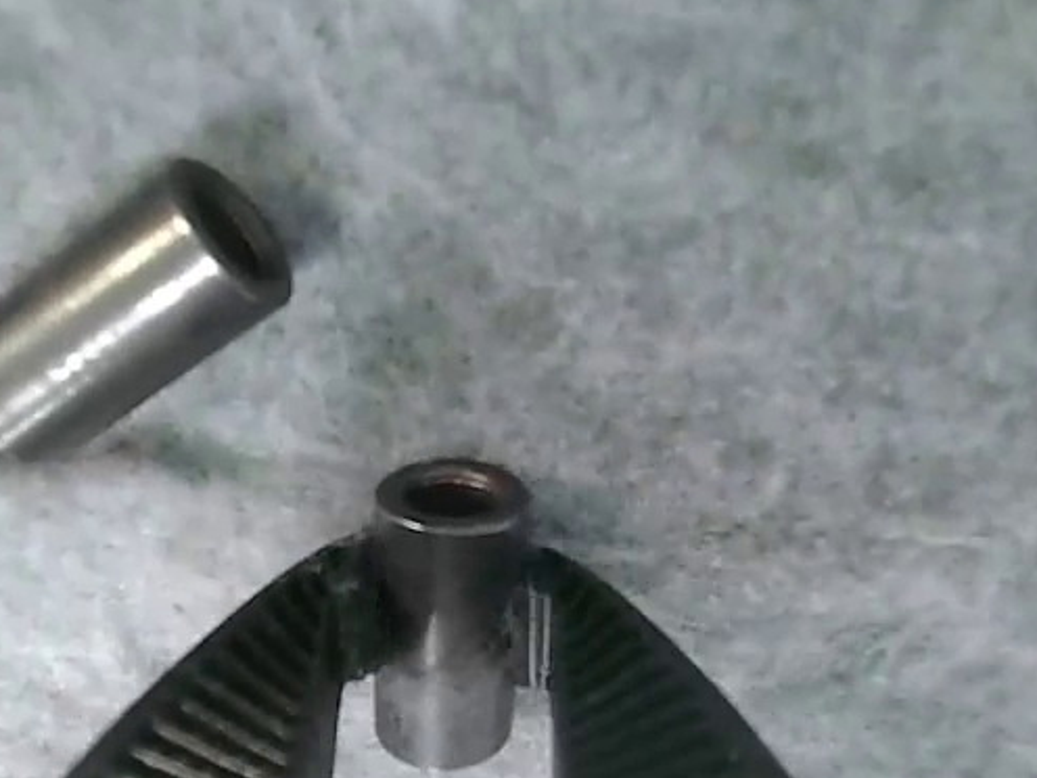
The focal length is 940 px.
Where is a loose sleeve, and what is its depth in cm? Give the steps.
Location: (113, 339)
Endpoints: (57, 252), (164, 386)
Span in pixels = √((164 − 57)² + (386 − 252)²) = 171 px
True span ≈ 1.7 cm
Depth = focal length × true span ÷ span in pixels = 940 × 1.7 ÷ 171 = 9.3 cm
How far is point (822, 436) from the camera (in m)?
0.11
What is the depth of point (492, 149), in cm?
10.2
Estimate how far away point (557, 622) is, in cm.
10.7
